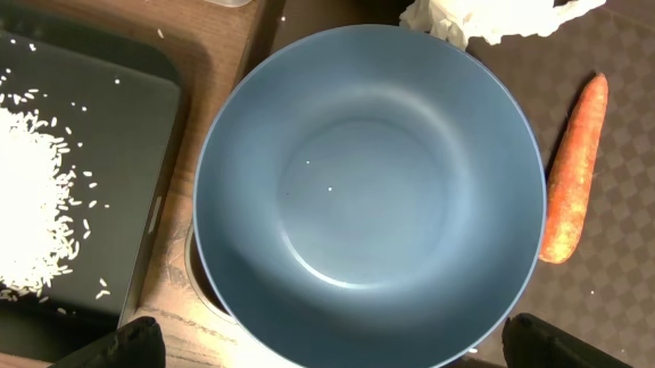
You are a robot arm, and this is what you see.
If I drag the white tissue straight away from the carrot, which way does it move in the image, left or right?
left
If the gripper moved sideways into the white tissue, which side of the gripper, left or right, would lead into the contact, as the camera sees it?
right
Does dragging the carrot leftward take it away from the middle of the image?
no
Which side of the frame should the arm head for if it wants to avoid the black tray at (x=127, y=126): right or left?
right
